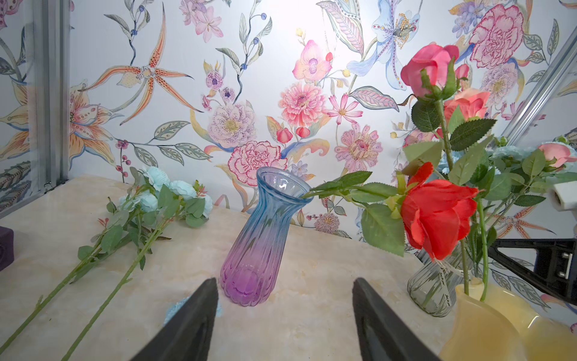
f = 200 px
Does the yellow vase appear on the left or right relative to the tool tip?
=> Right
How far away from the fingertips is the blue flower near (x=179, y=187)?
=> 41.1 centimeters
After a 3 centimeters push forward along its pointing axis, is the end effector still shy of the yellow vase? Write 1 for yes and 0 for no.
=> 1
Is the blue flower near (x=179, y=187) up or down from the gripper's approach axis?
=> Down
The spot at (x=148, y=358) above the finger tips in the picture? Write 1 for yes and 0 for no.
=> 0
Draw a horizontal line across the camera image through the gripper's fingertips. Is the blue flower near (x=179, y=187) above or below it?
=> Above
